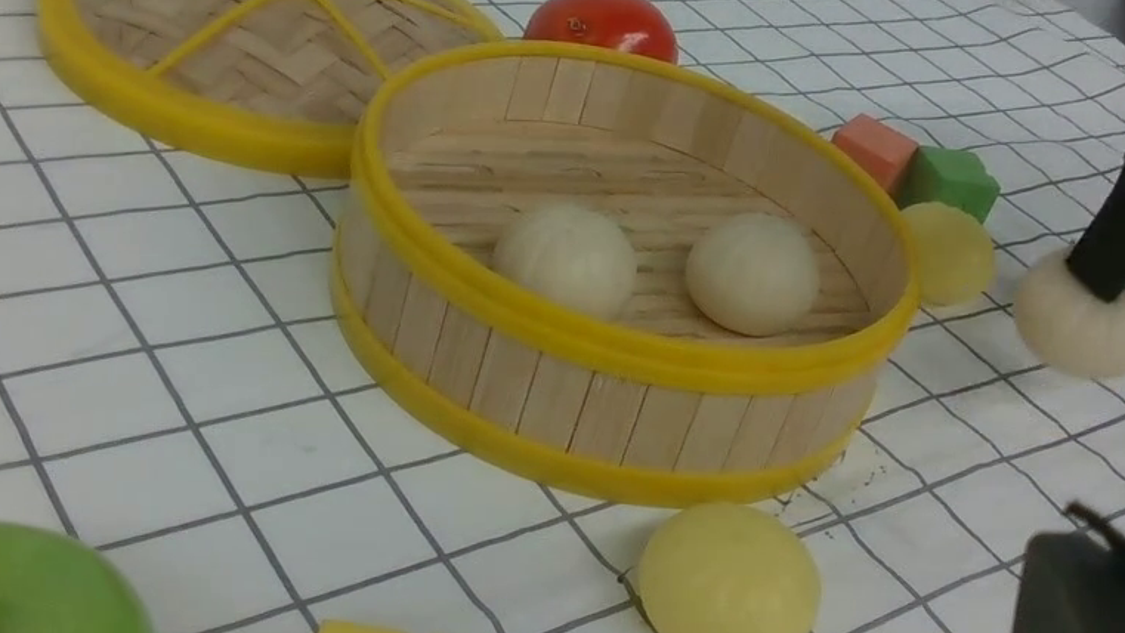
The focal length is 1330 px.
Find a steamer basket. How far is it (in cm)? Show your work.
Location: (652, 410)
Edge pixels: (354, 189), (881, 365)
Size in the image = sqrt((881 - 354)^2 + (365 - 189)^2) = 556 px
Real size ≈ 19.3 cm
Distance = focal length * real size / size in the image = 1330 * 19.3 / 556 = 46.2 cm
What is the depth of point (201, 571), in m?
0.381
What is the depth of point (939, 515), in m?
0.506
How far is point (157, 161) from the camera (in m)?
0.539
